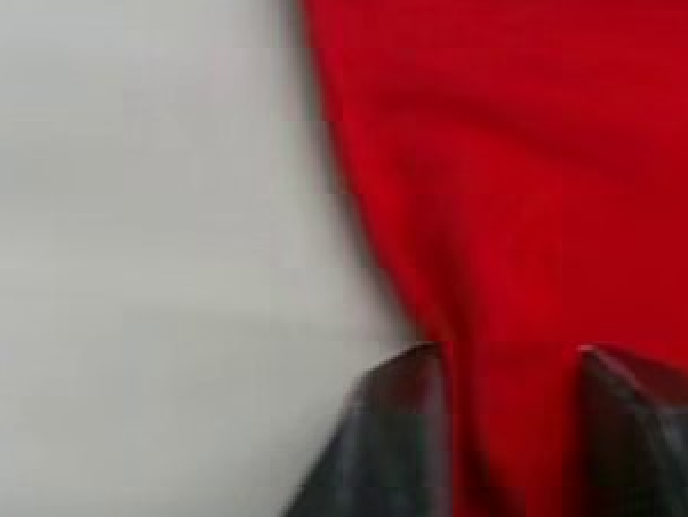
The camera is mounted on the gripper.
Estimate the real-world distance between point (430, 298) and point (629, 186). Use mm. Reply in plain English.
Answer:
Somewhere around 30 mm.
Can you tell if point (410, 37) is more than 70 mm away from the camera?
Answer:
Yes
how far between point (334, 303) and point (435, 374)
Use mm. Reply in plain English.
Answer:
Best guess: 23 mm.
Looking at this photo, what's the depth of point (435, 374) (mm)? Reply in plain English.
Answer:
Around 85 mm.
Camera distance of point (243, 220) (mm)? Reply in plain English.
Answer:
That's 112 mm.
